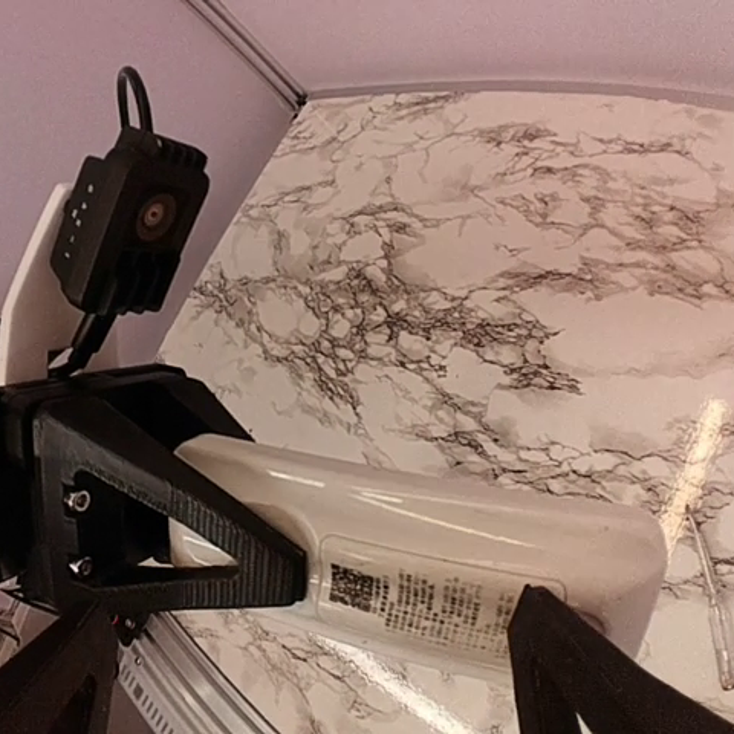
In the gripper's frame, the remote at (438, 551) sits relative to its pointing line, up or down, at 0.005 m up.
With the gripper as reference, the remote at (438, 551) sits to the right.
